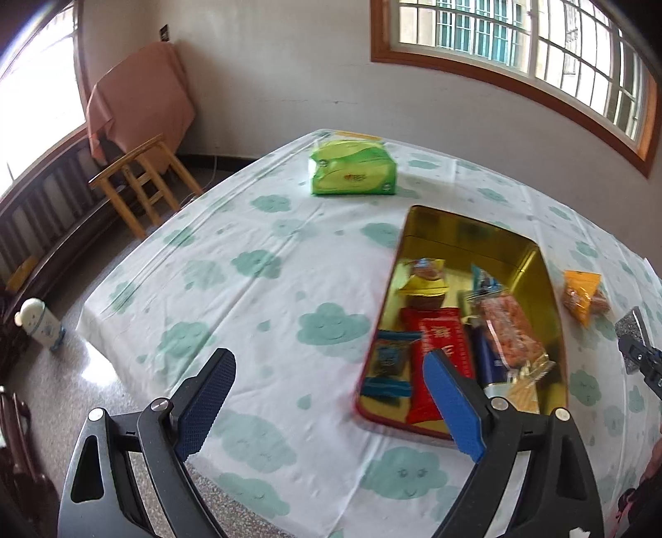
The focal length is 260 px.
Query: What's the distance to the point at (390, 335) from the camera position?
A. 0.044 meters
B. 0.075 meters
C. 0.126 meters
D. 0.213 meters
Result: D
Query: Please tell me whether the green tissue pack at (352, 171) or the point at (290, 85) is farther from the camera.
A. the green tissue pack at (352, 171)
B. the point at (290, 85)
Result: B
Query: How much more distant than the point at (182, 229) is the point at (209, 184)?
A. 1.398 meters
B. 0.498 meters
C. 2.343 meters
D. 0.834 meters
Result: A
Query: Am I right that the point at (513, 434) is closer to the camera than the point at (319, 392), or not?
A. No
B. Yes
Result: B
